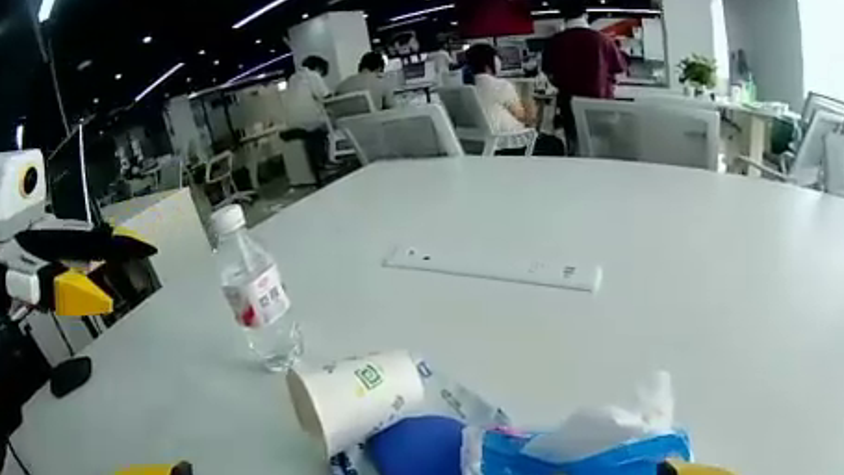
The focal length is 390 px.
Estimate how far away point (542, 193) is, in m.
0.721
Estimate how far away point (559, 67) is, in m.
2.354
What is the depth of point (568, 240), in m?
0.539
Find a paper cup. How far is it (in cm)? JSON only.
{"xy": [347, 397], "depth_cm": 25.0}
